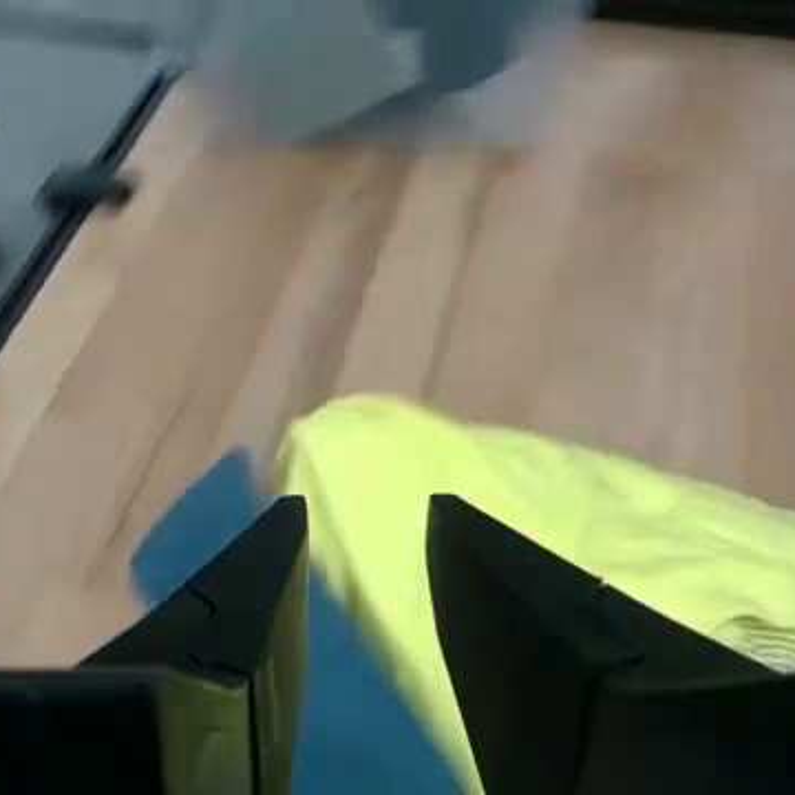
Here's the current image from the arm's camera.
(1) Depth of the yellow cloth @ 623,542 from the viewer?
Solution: 23.8 cm.
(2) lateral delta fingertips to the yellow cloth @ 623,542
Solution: 10.0 cm right.
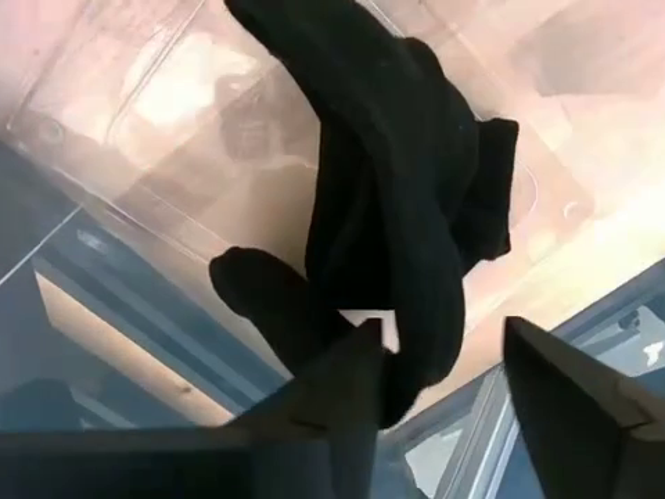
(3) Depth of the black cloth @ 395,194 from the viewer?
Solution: 9.8 cm.
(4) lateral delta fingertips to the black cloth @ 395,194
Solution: 1.1 cm left.
